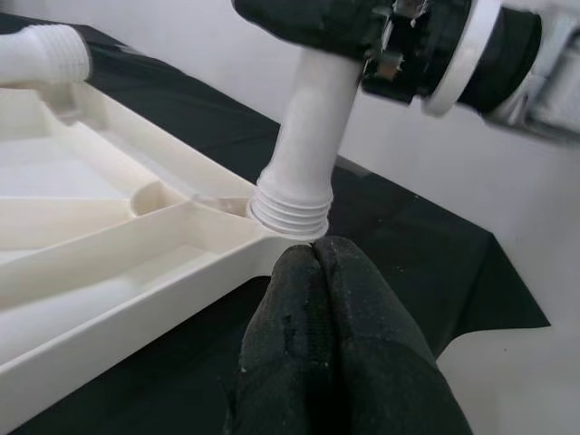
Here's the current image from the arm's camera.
What's the camera depth reading for the surface at <314, 166>? No need to be exact.
=> Roughly 9 inches.
What's the camera depth reading for the surface at <343, 66>? No need to be exact.
=> Roughly 7 inches.
What's the camera depth reading for the surface at <323, 24>? No need to be exact.
=> Roughly 7 inches.
What's the camera depth reading for the surface at <341, 287>? No need to be exact.
=> Roughly 3 inches.
What's the camera depth reading for the surface at <482, 67>? No need to be exact.
=> Roughly 7 inches.
What's the camera depth reading for the surface at <291, 229>? No need to be exact.
=> Roughly 9 inches.
The surface at <80, 222> to the surface at <314, 166>, how far? No need to be exact.
=> I'd say 6 inches.
what is distance between the surface at <341, 287> and the surface at <343, 66>
No need to be exact.
=> Roughly 6 inches in a straight line.
